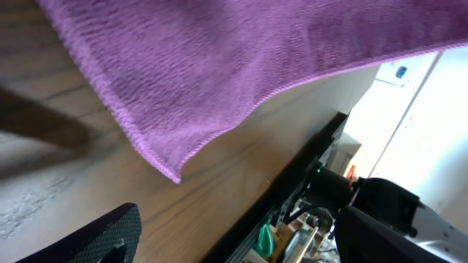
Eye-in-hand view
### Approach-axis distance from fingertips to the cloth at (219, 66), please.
2.5 inches

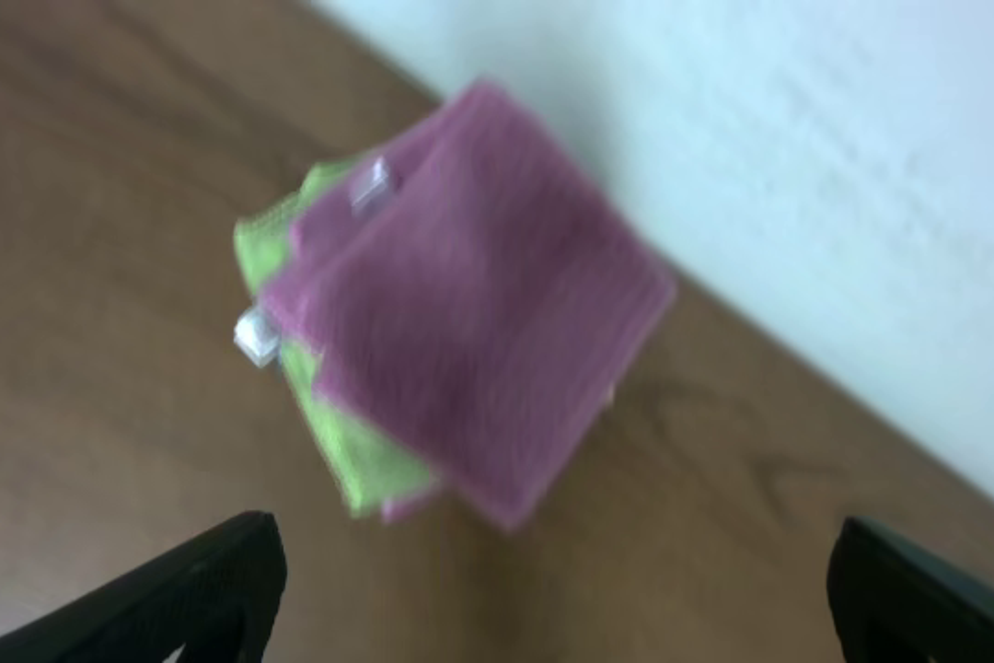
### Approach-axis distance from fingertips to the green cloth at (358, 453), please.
5.8 inches

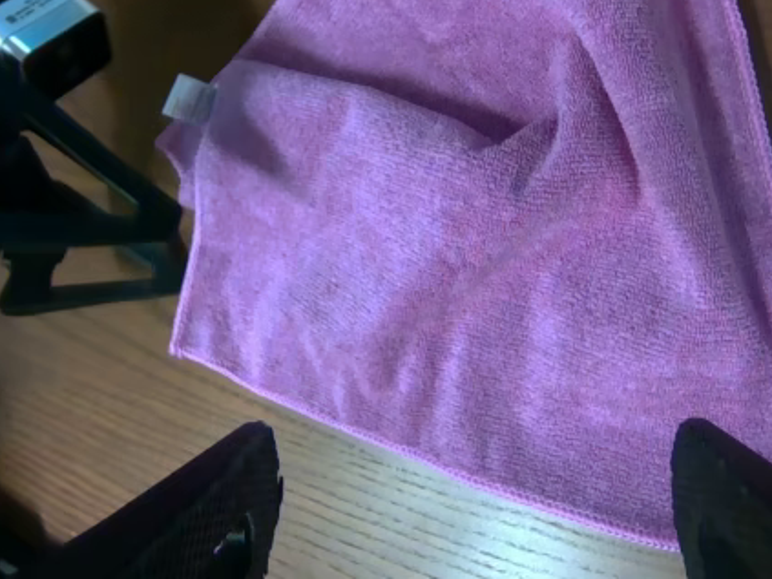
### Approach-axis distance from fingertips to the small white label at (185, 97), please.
7.8 inches

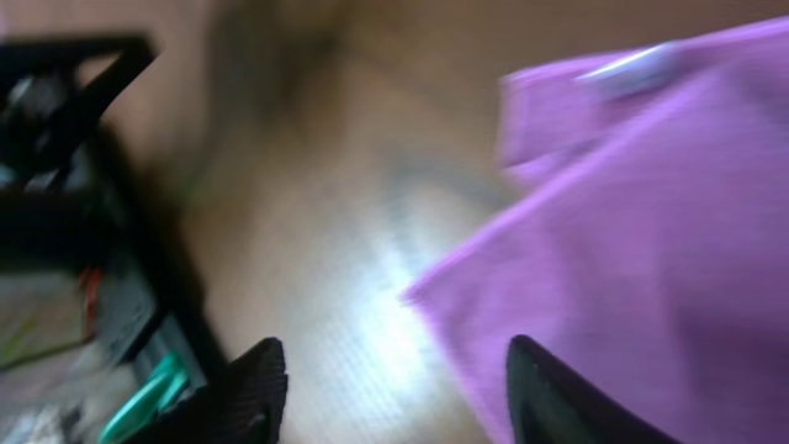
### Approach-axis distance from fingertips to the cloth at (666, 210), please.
2.6 inches

